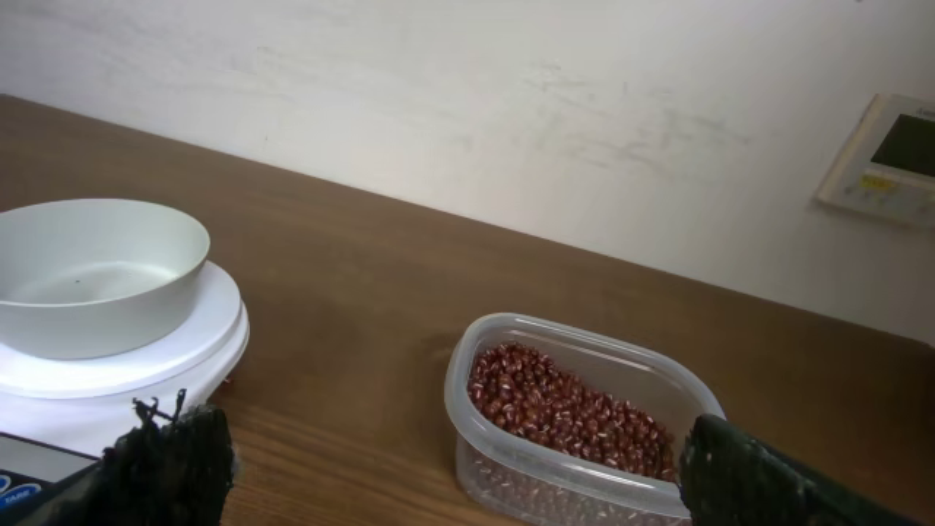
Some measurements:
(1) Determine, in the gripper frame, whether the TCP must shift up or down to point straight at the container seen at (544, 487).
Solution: down
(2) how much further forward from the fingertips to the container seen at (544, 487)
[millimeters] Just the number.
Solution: 101
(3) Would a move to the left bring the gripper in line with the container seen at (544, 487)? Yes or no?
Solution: no
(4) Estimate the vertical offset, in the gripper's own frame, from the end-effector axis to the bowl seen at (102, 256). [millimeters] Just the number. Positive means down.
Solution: 57
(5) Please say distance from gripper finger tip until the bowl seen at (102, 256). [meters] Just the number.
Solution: 0.331
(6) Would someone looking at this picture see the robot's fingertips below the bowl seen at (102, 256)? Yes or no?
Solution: yes
